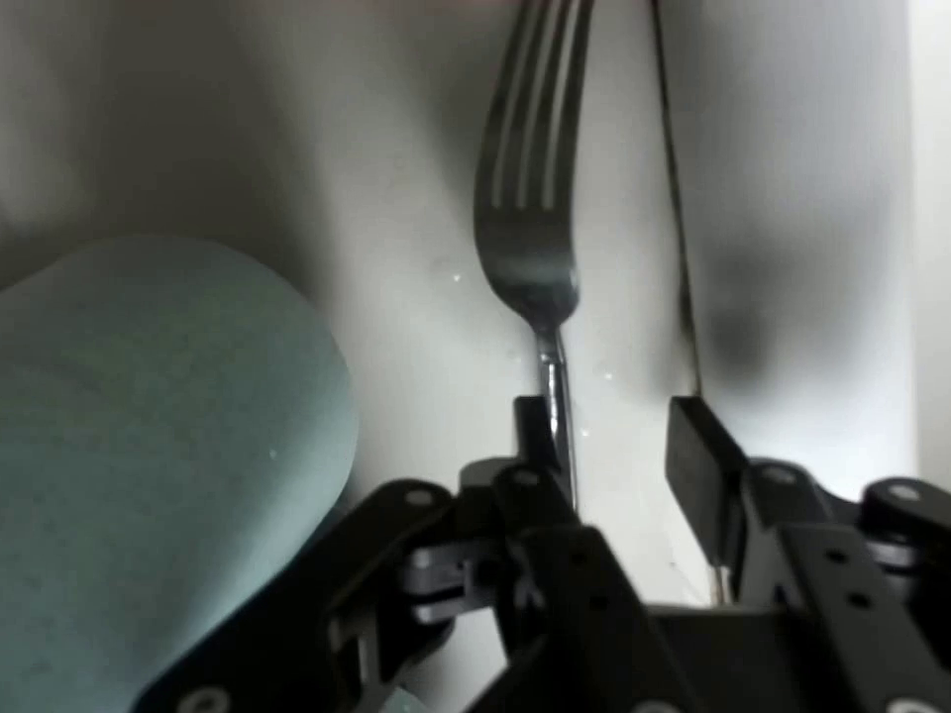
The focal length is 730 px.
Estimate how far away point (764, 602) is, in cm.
10.6
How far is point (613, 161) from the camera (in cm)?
16.6
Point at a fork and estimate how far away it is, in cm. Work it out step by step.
Location: (531, 243)
Edges: (477, 250), (574, 253)
Apparent size = √((574 - 477)² + (253 - 250)²) = 97 px
Actual size ≈ 2.3 cm
Depth = focal length · actual size / apparent size = 730 · 2.3 / 97 = 17.3 cm
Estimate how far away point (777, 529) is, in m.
0.104
